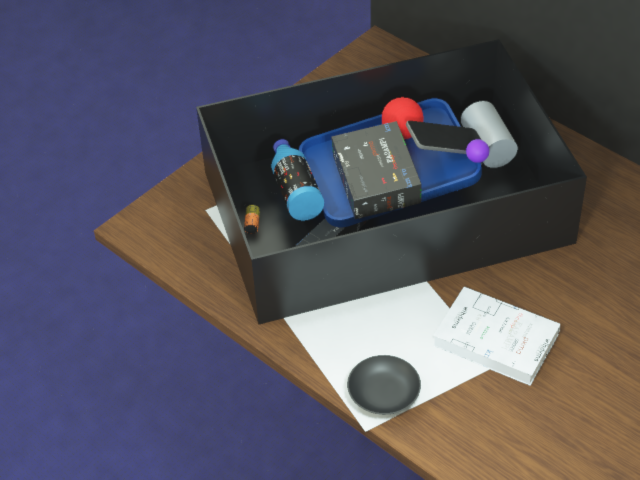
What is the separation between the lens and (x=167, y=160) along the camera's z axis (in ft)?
12.868

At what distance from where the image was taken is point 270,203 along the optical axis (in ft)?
8.158

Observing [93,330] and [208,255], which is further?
[93,330]

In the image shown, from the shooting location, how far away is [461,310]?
225.9cm

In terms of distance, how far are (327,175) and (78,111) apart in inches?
71.46

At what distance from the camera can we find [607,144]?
2.555 meters

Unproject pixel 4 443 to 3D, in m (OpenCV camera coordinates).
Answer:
(-0.780, 0.503, 3.252)

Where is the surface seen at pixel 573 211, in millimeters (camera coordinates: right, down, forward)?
(448, -50, 2326)

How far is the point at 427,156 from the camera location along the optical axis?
2.458m

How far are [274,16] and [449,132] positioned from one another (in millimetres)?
2052

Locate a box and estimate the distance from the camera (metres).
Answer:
(376, 170), 2.341 metres

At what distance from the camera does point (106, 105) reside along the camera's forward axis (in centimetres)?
410.1

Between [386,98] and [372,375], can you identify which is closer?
[372,375]

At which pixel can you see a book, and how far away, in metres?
(496,335), 2.220 metres

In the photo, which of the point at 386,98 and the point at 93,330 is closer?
the point at 386,98

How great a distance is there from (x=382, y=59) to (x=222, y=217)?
1.851 ft

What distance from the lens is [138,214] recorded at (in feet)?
8.146

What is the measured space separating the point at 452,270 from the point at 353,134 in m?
0.306

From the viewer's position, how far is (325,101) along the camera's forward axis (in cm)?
250.8
